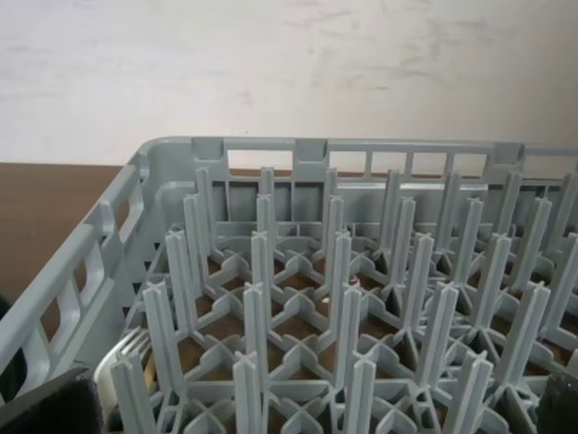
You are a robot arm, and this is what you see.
The z-distance from the camera to pixel (209,90) is 59.1 centimetres.
The distance from the camera to pixel (517,324) is 27.8 centimetres.
Straight-line distance, pixel (70,166) to pixel (517,324): 58.1 centimetres.
The estimated distance from pixel (483,369) to pixel (23,94) is 62.0 centimetres.
A straight line from pixel (137,159) to pixel (209,90) would be 21.9 centimetres long.
The photo places pixel (70,166) at a depth of 64.0 centimetres.
Seen from the camera, pixel (137,159) lies at a depth of 40.3 centimetres.
In this image, pixel (23,94) is behind pixel (483,369) by roughly 39.5 centimetres.
